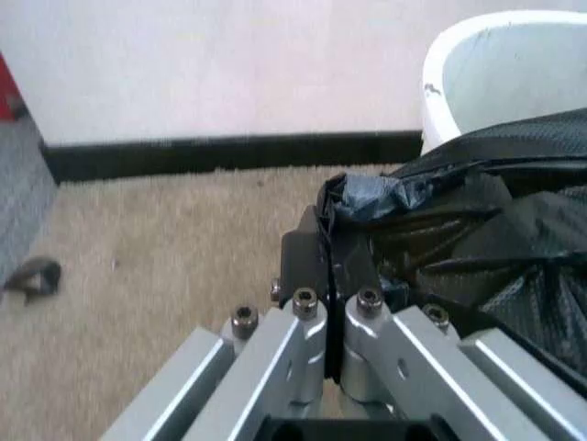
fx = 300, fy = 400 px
Tell me how far into the scene the spot at (54, 190) sits, measured from the camera. 0.495 m
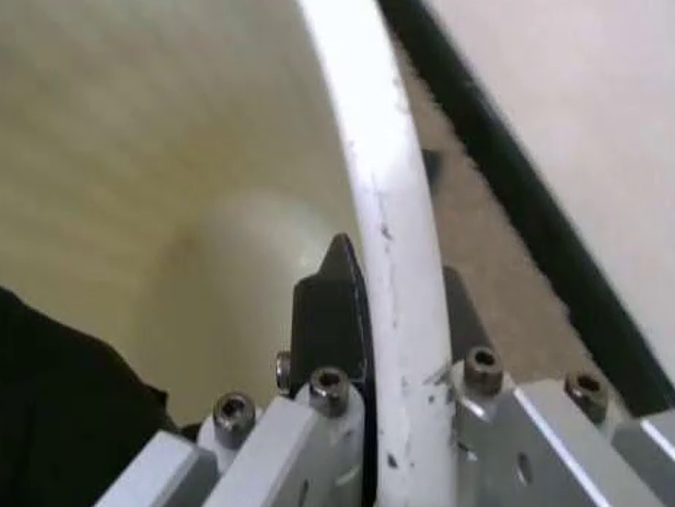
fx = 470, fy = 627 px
Tell me how far into the scene the spot at (655, 379) sits, measured from the camera. 0.359 m
